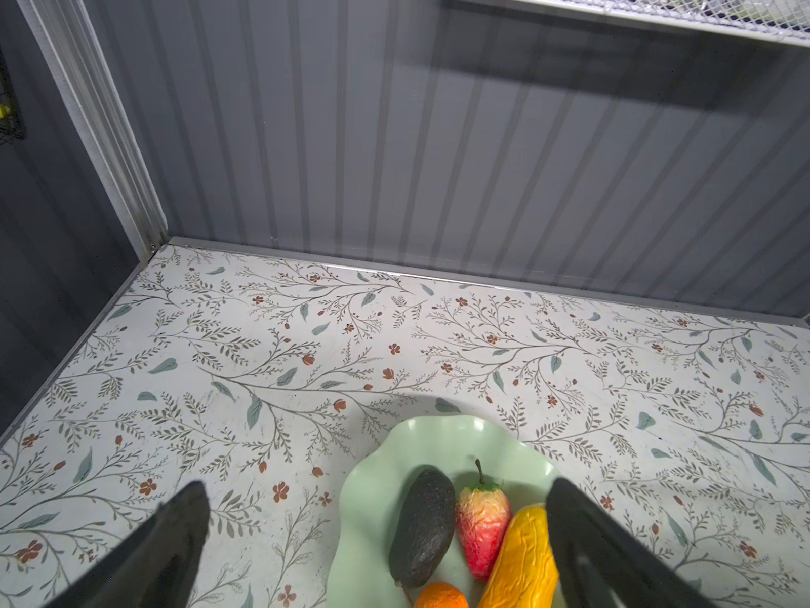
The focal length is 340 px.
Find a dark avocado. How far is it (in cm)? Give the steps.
Position in the image: (428, 514)
Opposite edges: (398, 522), (452, 536)
Size in the image = √((452 − 398)² + (536 − 522)²) = 56 px
Physical size ≈ 4.7 cm
Depth = focal length × physical size ÷ size in the image = 340 × 4.7 ÷ 56 = 28.5 cm
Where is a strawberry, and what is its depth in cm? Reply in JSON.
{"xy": [482, 503], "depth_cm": 30.6}
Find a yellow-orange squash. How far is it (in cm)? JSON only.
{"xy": [523, 581], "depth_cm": 26.2}
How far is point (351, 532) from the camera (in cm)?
27.4
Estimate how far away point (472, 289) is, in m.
0.57
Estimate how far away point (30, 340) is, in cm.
41.7
